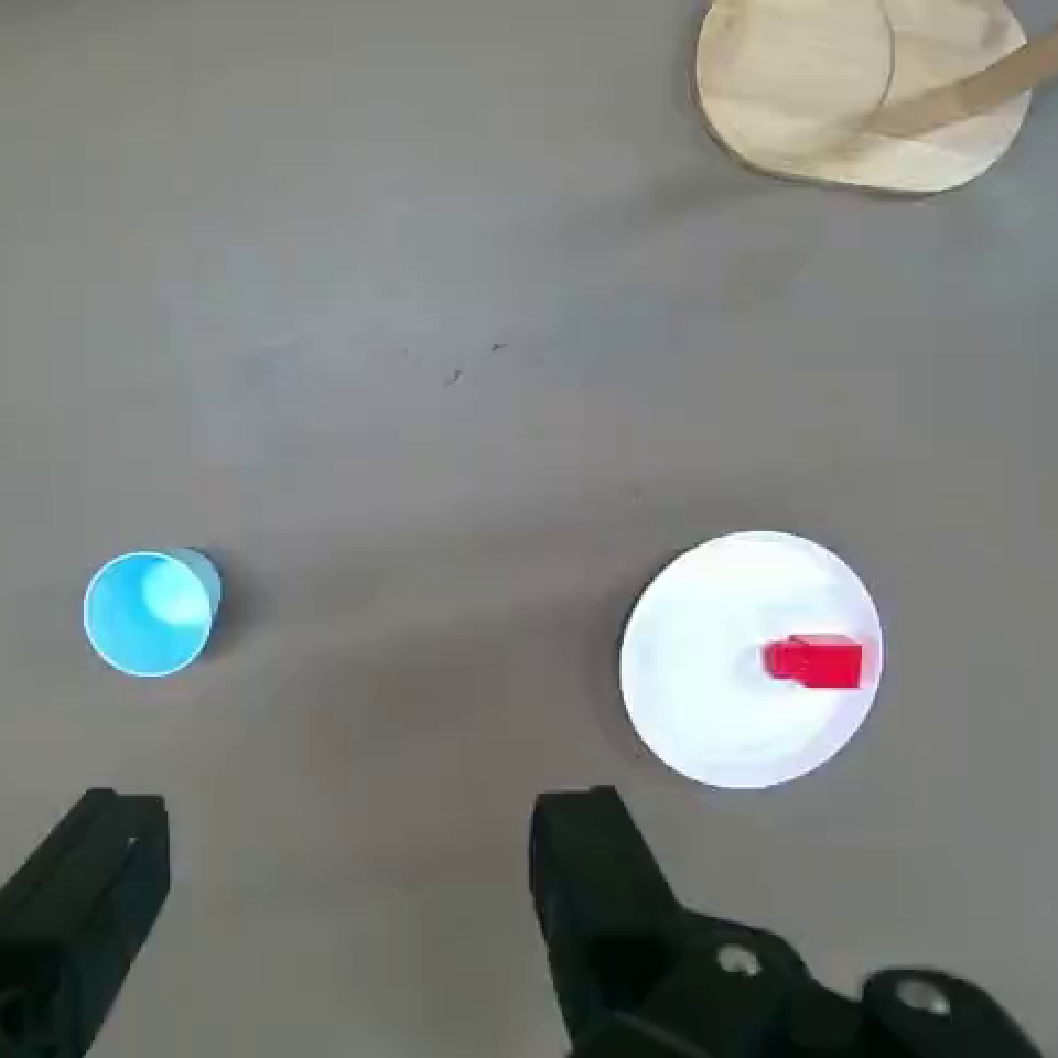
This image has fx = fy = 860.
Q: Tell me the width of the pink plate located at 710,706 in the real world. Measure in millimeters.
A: 188 millimeters.
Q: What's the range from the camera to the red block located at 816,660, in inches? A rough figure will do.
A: 23 inches.
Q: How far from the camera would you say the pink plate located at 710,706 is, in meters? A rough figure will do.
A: 0.60 meters.
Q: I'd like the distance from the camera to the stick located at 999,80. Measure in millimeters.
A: 521 millimeters.
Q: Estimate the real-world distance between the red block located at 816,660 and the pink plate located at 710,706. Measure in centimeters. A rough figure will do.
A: 8 centimeters.
